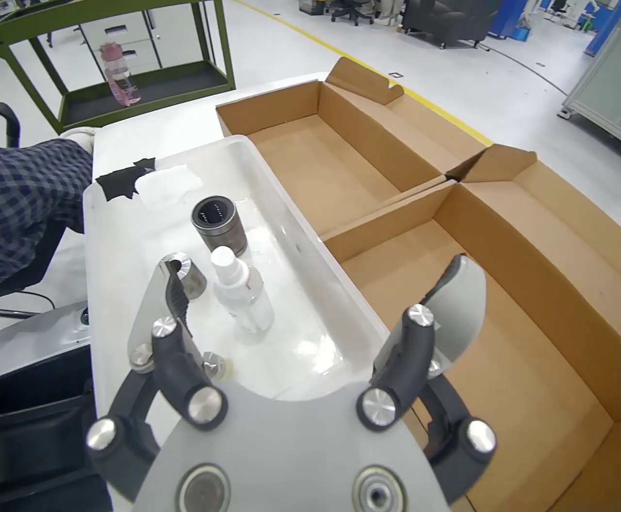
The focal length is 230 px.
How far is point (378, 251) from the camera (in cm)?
30.6
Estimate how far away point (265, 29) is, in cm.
263.1
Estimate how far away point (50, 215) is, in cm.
45.5
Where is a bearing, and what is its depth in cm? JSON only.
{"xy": [217, 226], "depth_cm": 25.0}
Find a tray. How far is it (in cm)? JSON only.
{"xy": [261, 173], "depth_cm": 27.3}
